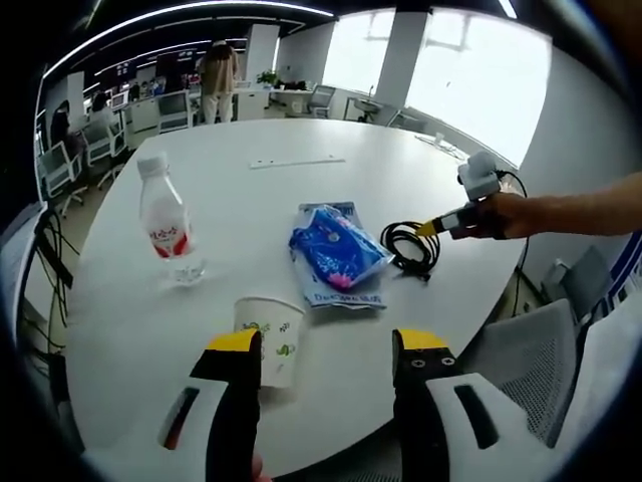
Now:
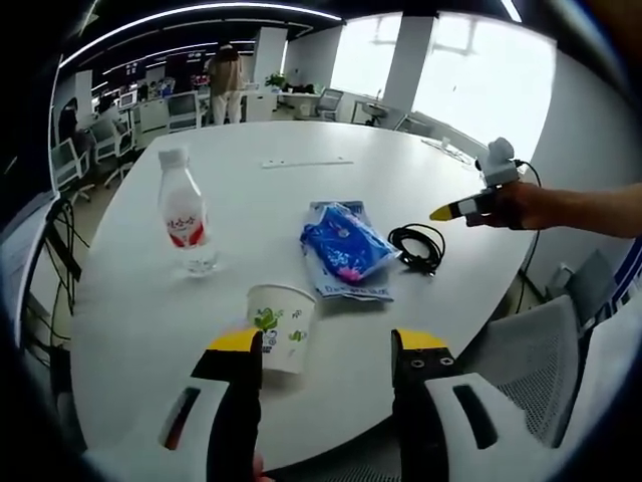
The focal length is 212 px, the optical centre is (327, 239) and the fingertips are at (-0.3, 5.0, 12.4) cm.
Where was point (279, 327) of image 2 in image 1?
[266, 342]
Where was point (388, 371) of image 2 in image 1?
[388, 372]
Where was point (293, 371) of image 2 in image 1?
[282, 386]
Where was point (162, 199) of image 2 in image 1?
[143, 209]
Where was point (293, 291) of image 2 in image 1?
[279, 304]
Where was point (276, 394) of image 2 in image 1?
[267, 406]
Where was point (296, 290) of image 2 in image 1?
[282, 302]
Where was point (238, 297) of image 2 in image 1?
[225, 307]
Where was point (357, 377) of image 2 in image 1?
[351, 387]
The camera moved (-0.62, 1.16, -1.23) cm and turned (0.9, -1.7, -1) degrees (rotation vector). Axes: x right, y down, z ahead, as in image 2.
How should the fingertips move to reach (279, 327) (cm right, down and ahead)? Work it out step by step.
Match in image 1: (266, 342)
Lens distortion: too large to triangulate
Depth by eye ≈ 17.0 cm
Right of the camera ≈ -4.1 cm
Down from the camera ≈ 7.6 cm
Offset = (right, down, depth) − fingertips = (-4.1, 7.6, 17.0) − (-0.3, 5.0, 12.4) = (-3.8, 2.6, 4.6) cm
Would closing now pinch that exact spot? no
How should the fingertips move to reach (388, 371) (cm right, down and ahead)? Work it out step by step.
Match in image 1: (388, 372)
Lens distortion: too large to triangulate
Depth by eye ≈ 20.3 cm
Right of the camera ≈ 7.1 cm
Down from the camera ≈ 15.1 cm
Offset = (right, down, depth) − fingertips = (7.1, 15.1, 20.3) − (-0.3, 5.0, 12.4) = (7.4, 10.1, 7.9) cm
Would closing now pinch that exact spot? no
